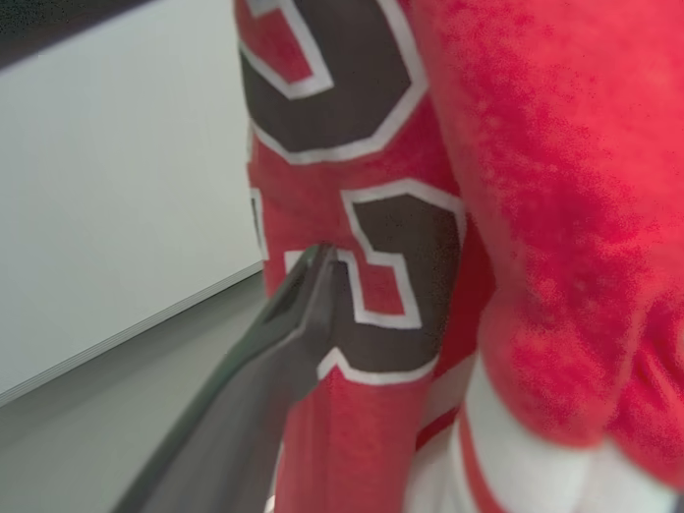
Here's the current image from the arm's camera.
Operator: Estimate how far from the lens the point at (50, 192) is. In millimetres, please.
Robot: roughly 519 mm
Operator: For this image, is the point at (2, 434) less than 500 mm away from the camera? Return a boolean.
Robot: false
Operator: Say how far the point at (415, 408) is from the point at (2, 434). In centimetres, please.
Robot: roughly 71.1 cm
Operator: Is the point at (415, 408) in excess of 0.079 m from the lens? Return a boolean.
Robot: true
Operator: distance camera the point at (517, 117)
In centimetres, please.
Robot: roughly 5.6 cm
